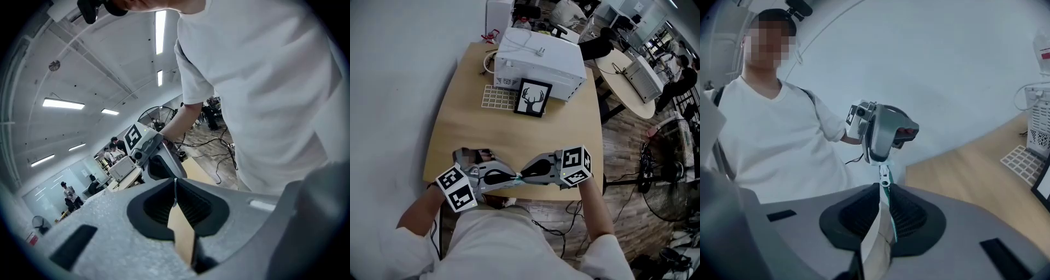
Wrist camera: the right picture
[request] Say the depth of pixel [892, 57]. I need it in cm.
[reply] 51.0 centimeters.
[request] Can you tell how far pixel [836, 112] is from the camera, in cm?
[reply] 76.3 centimeters.
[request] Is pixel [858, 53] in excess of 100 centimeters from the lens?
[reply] No.
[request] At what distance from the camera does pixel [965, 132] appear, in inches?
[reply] 19.8 inches.
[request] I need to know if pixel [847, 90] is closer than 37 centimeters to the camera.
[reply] No.
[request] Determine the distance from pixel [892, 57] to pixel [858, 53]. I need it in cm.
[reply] 25.6 centimeters.
